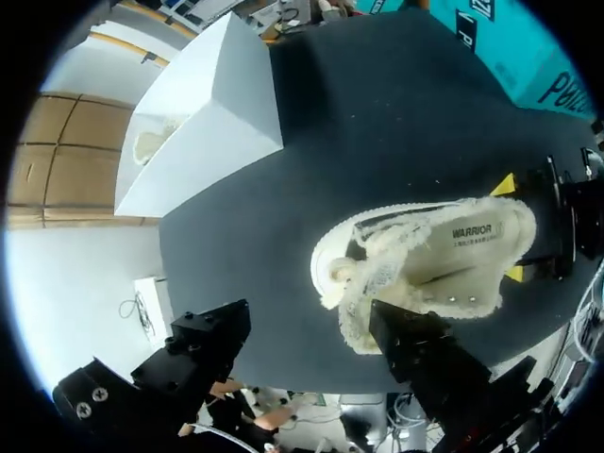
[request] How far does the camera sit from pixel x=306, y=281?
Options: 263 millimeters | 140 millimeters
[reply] 263 millimeters
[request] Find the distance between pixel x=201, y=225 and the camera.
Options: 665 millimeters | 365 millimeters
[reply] 365 millimeters
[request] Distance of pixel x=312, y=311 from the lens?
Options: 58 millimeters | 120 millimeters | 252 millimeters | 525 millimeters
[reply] 252 millimeters
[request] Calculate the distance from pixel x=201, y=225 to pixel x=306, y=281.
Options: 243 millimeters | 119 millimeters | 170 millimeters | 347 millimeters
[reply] 243 millimeters
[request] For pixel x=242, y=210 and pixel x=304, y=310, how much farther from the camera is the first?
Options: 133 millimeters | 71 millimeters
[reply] 71 millimeters
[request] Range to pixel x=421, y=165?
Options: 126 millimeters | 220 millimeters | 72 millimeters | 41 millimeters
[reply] 220 millimeters
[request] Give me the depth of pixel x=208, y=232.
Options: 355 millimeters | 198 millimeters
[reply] 355 millimeters
